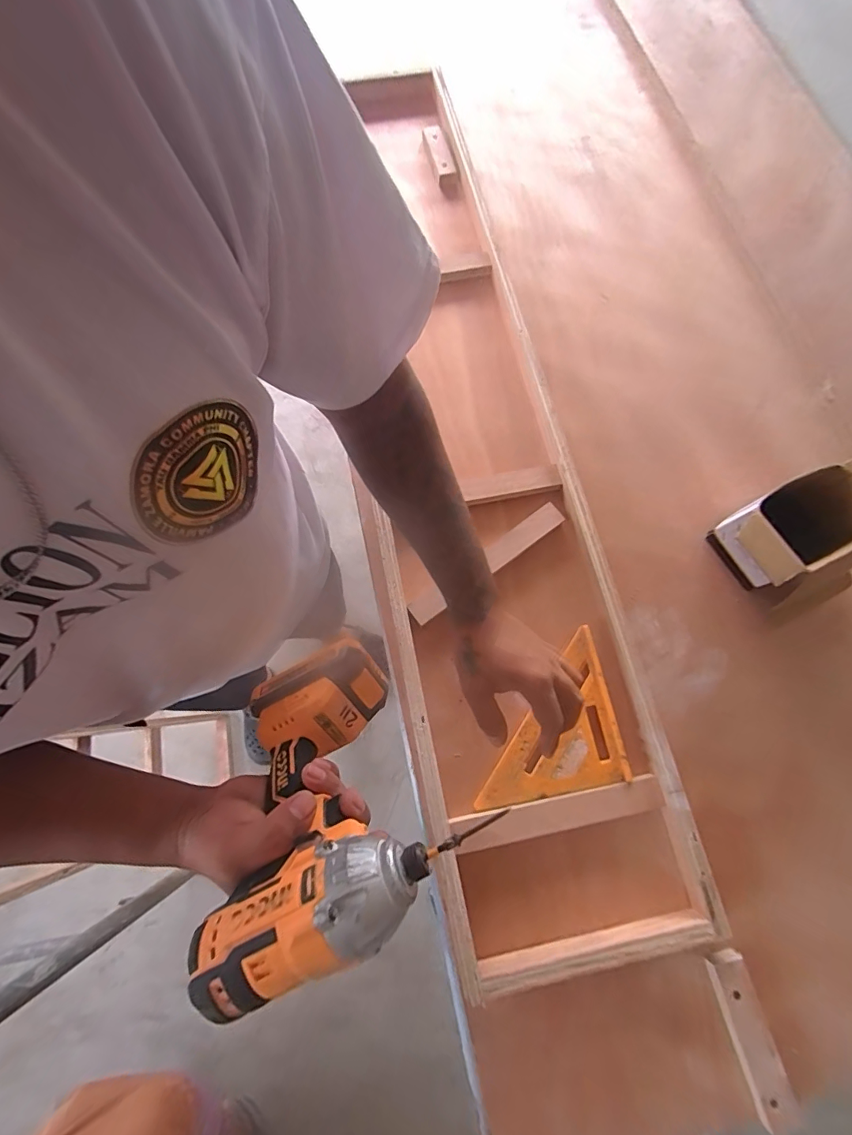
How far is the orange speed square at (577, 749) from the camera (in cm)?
53.7
